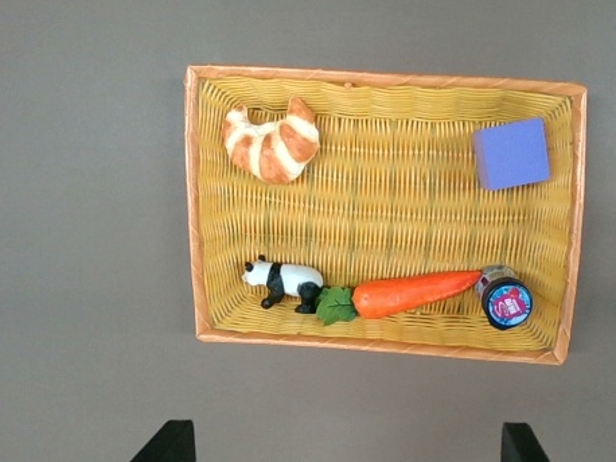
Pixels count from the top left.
Before I do anything, I need to know how wide the basket seen at 390,202 is. Reply in plain English.
=> Somewhere near 11.0 inches.
Along whichever side is longest, how long is the basket seen at 390,202? Reply in plain English.
=> It comes to about 15.7 inches.
